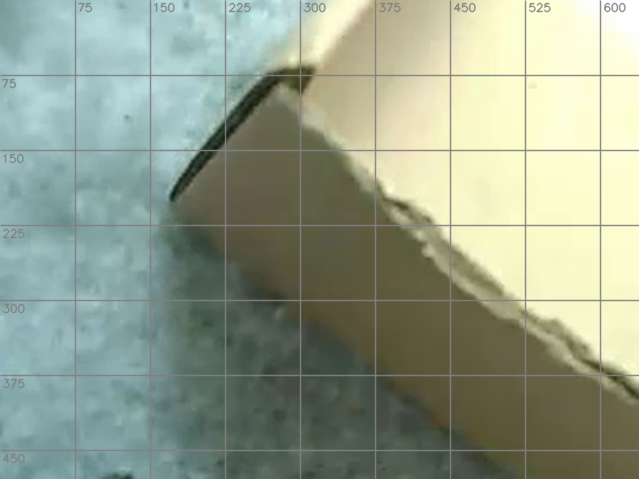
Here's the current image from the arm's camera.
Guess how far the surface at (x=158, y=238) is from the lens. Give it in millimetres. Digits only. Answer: 153
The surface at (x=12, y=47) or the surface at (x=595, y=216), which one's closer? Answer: surface at (x=12, y=47)
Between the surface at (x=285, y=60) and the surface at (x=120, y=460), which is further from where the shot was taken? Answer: surface at (x=120, y=460)
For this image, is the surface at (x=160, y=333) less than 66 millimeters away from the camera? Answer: no
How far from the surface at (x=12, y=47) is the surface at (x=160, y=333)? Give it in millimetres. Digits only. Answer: 49
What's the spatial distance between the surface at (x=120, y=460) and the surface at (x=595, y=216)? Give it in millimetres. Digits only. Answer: 96
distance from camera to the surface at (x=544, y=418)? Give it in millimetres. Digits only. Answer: 136
